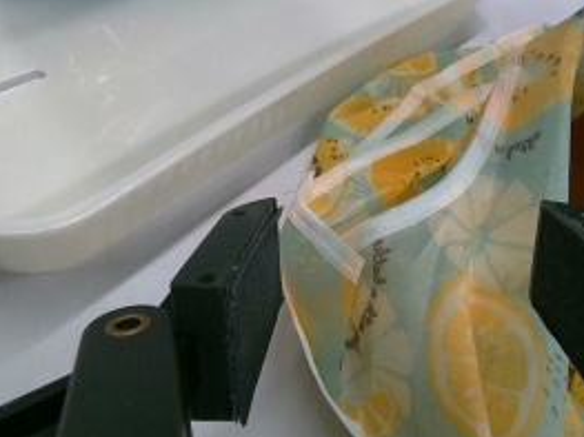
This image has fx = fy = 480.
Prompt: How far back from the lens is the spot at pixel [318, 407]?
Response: Around 6.4 in.

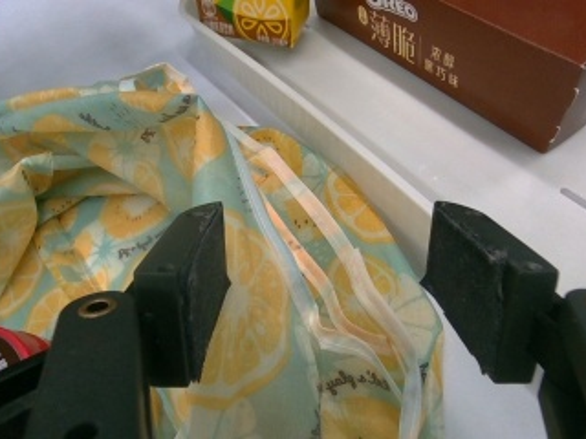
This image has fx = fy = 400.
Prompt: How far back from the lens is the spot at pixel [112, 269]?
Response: Around 8.6 in.

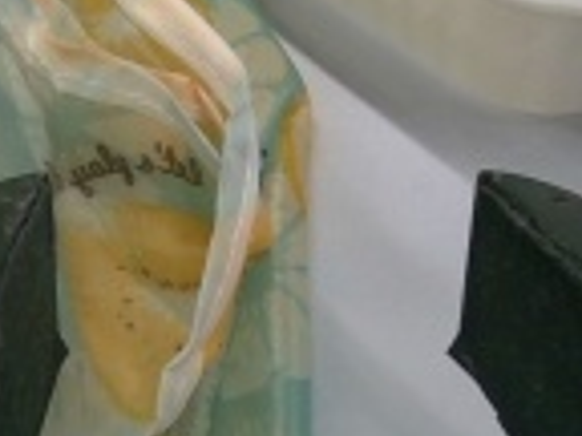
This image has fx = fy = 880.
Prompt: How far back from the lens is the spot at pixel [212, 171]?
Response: Around 5.3 in.

